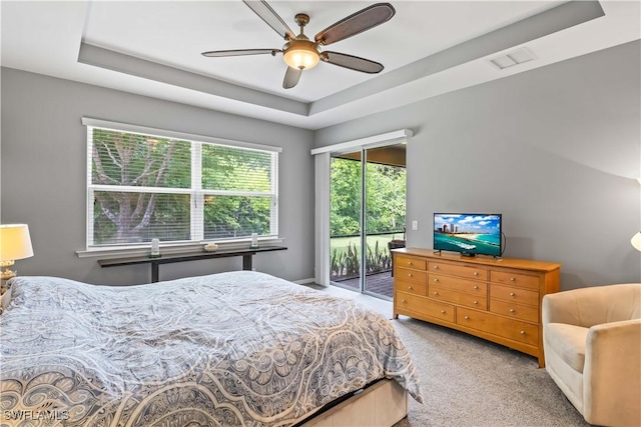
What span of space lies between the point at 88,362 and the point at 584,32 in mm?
3700

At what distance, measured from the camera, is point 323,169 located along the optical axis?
529 cm

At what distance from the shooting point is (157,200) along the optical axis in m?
3.98

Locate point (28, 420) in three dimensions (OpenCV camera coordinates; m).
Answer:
(-0.90, 0.64, 1.00)

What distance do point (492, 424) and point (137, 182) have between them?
13.3 feet

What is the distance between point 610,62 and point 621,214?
1275 mm

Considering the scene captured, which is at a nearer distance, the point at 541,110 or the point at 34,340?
the point at 34,340

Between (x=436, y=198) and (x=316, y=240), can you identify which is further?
(x=316, y=240)

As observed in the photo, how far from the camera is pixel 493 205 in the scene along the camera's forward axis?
344 cm

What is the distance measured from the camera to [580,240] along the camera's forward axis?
113 inches

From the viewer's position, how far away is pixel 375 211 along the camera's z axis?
4.84 meters

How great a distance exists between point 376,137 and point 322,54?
2167 mm

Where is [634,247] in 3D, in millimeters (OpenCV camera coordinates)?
(2416, 262, 2490)

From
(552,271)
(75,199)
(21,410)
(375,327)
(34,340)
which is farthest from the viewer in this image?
(75,199)

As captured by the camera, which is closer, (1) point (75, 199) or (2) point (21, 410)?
(2) point (21, 410)

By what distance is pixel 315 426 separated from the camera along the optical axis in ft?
5.05

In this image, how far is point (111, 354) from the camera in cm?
140

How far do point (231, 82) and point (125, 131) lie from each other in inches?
53.1

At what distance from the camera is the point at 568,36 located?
252 centimetres

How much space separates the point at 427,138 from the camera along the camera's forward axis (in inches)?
159

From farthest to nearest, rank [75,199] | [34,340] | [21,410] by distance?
[75,199] > [34,340] > [21,410]

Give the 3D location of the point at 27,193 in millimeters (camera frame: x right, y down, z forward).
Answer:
(-2879, -197, 3180)

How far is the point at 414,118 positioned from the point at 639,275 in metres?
2.68
